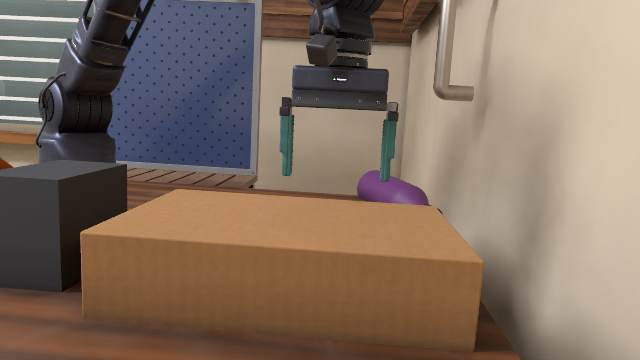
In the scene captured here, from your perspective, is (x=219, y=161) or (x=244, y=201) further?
(x=219, y=161)

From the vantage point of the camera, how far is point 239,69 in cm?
148.9

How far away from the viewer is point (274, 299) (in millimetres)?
315

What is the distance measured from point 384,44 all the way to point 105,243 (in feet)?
6.683

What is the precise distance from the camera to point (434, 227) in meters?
0.385

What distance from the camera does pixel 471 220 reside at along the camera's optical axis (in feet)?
3.068

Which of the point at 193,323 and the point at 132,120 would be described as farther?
the point at 132,120

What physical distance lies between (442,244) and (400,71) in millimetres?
1963

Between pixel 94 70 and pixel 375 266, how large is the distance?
0.919m

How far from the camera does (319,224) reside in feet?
1.227

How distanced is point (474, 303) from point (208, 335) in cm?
18.3

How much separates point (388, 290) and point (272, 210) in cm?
14.7

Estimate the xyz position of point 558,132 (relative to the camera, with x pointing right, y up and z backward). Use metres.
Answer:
(0.299, 0.060, -0.568)

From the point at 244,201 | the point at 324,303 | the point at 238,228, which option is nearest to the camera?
the point at 324,303

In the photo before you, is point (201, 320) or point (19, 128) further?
point (19, 128)

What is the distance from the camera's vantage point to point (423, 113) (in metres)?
1.661

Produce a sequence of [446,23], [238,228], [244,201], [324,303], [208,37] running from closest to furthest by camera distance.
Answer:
[324,303]
[238,228]
[244,201]
[446,23]
[208,37]

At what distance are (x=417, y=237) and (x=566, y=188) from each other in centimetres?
28.8

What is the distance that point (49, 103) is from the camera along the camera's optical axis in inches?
40.89

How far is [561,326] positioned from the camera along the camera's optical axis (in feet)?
1.733

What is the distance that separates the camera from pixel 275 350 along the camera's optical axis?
0.982ft

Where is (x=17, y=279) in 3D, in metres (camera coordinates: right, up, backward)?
(-0.247, -0.081, -0.370)

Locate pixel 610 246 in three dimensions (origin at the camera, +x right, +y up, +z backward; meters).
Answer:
(0.283, -0.065, -0.441)
